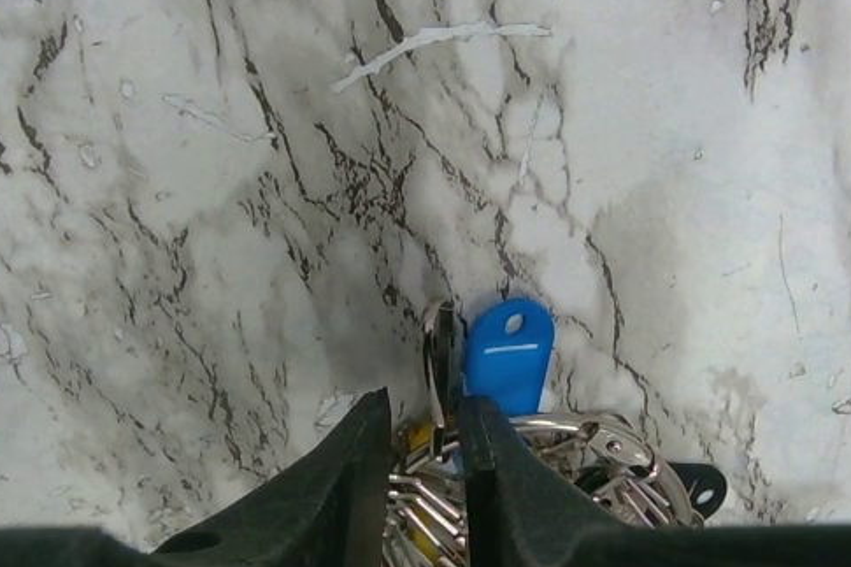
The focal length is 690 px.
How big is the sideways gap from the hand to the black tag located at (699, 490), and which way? right 7.5 centimeters
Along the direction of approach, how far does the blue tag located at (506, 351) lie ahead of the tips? 1.3 centimeters
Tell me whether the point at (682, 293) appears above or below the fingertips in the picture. above
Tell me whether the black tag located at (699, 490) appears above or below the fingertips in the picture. below
